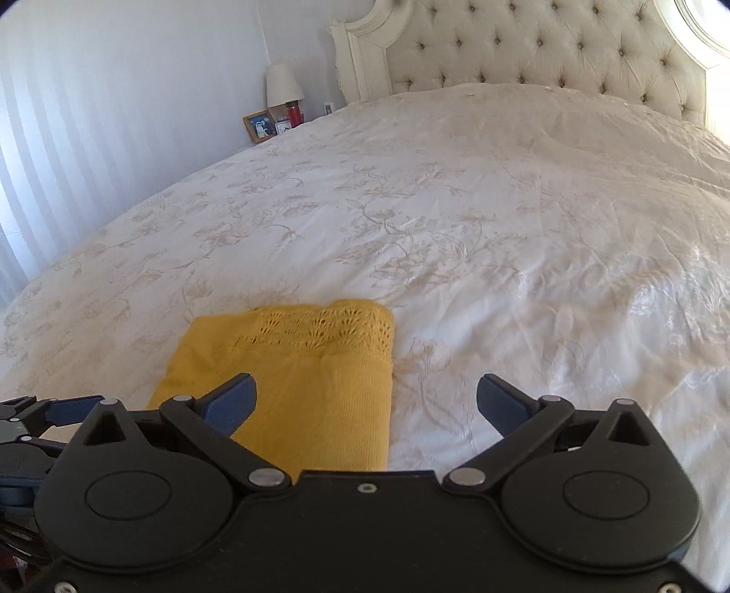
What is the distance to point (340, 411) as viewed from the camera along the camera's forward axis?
0.219 m

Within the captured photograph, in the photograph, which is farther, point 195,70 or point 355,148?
point 195,70

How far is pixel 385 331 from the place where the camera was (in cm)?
29.1

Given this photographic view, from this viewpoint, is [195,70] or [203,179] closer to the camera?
[203,179]

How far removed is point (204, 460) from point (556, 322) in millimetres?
305

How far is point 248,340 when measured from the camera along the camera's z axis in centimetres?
29.9

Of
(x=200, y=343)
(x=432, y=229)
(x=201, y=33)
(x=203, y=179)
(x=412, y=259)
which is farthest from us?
(x=201, y=33)

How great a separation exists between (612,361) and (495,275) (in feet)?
0.529

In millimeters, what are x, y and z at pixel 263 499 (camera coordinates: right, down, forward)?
(-19, 35, 50)

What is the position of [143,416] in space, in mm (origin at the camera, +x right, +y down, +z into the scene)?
(-63, 32, 76)

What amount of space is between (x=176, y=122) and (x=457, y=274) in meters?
1.591

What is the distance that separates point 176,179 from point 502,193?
1492 millimetres

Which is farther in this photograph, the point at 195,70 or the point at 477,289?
the point at 195,70

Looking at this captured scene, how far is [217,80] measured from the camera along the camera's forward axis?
4.427ft

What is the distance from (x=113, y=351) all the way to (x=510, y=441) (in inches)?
18.18

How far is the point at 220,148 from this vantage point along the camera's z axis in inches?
59.39

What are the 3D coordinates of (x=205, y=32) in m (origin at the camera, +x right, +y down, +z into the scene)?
(-0.844, -1.374, 1.169)

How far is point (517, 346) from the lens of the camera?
27.2cm

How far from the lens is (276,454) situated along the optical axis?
0.207 m

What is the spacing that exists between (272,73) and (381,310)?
1.702m

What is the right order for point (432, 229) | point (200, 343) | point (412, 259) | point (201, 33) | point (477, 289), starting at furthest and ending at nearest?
point (201, 33) > point (432, 229) > point (412, 259) > point (477, 289) > point (200, 343)

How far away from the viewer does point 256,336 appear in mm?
305

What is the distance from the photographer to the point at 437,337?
0.297 m
